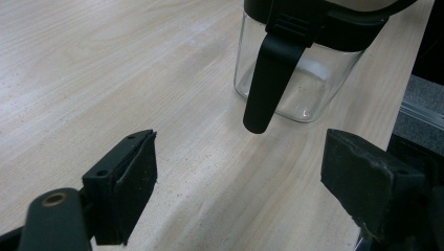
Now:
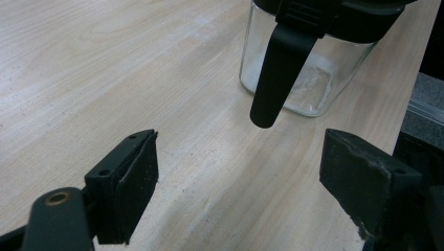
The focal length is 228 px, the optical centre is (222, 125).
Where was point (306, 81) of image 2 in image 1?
[297, 87]
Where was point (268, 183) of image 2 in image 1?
[261, 188]
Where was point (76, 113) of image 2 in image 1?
[74, 119]
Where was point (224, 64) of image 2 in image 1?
[219, 70]
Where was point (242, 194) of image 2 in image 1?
[236, 198]
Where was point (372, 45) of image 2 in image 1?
[359, 53]
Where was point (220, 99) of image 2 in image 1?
[215, 105]
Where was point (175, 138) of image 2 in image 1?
[170, 144]
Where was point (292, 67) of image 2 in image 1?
[282, 75]
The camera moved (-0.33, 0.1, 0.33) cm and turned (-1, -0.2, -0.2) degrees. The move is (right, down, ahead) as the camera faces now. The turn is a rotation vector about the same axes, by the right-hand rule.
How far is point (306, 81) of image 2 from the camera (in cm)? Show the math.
Same point in image 1: (297, 87)
Lens distortion: small
Corrected for the turn = (297, 87) rotated by (1, 0.2, 0.2) degrees = (298, 83)
Shift in x = 298 - 306 = -8 px, too small to triangulate
Depth ≈ 14.0 cm
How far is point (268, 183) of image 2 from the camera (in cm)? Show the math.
Same point in image 1: (261, 188)
Lens distortion: small
Corrected for the turn = (261, 188) rotated by (1, 0.2, 0.2) degrees = (261, 184)
Shift in x = 261 - 268 = -7 px, too small to triangulate
Depth ≈ 13.8 cm
